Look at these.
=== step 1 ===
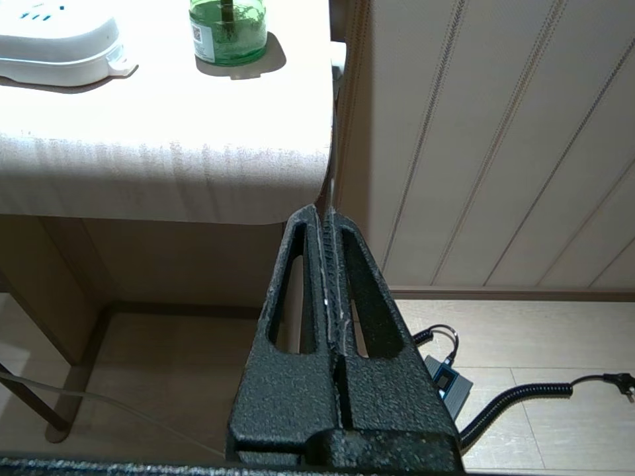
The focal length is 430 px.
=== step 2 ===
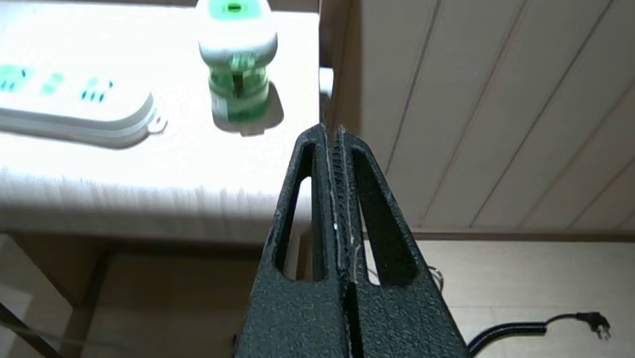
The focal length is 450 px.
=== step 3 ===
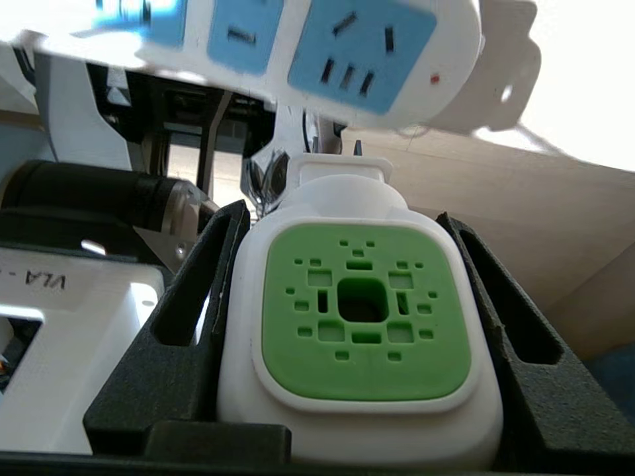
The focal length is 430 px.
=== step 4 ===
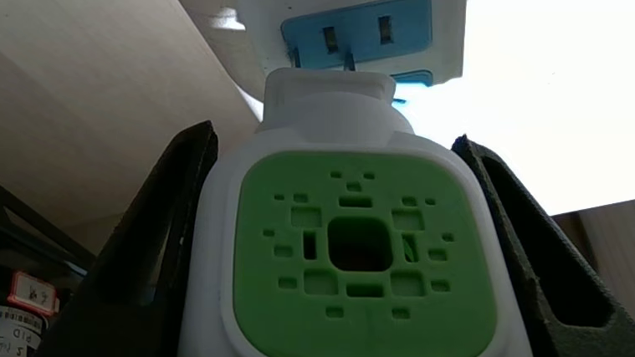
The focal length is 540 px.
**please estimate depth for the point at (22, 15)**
I'd estimate 104 cm.

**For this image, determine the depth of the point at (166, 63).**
It's 116 cm away.

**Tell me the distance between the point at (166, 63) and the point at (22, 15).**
Close to 30 cm.

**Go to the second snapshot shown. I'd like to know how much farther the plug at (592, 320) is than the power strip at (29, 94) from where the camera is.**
Estimated 74 cm.

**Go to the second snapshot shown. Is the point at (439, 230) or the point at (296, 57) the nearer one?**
The point at (296, 57) is nearer the lens.

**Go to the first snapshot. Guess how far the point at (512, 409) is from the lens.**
Close to 86 cm.

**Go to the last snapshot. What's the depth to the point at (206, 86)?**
123 cm.

